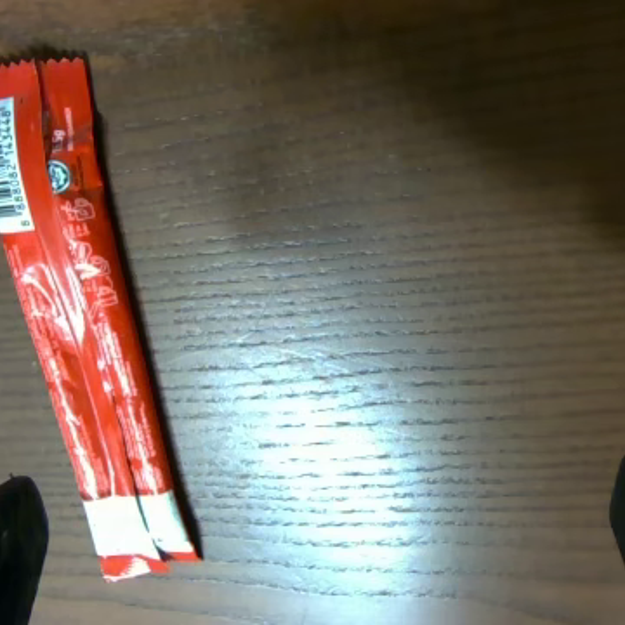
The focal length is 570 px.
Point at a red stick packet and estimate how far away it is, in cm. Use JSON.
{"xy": [25, 101], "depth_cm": 13.6}
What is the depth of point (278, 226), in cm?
14.7
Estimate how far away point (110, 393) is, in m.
0.158
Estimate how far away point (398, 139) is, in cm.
13.7
